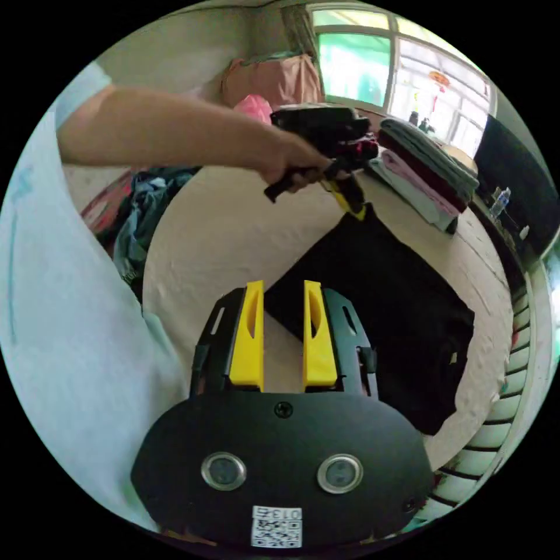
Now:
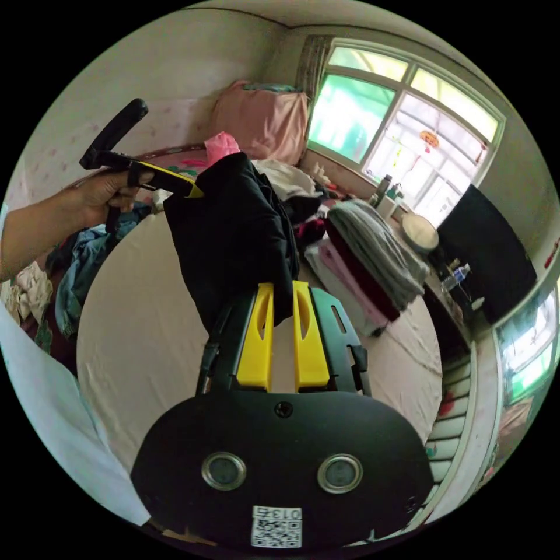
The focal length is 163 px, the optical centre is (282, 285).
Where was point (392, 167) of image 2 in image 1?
[416, 106]
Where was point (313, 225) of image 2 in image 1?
[367, 144]
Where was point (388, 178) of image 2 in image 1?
[415, 114]
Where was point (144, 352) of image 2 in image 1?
[235, 249]
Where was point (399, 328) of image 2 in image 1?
[466, 234]
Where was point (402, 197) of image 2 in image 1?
[433, 131]
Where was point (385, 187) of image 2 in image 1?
[416, 124]
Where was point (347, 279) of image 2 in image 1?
[414, 177]
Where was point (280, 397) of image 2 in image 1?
on the gripper
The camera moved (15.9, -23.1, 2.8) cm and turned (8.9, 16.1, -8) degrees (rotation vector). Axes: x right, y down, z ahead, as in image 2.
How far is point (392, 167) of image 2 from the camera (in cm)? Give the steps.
Match in image 1: (416, 106)
Lens distortion: too large to triangulate
Depth by eye ≈ 137.5 cm
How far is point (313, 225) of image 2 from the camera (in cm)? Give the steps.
Match in image 1: (367, 144)
Lens distortion: too large to triangulate
Depth by eye ≈ 65.2 cm
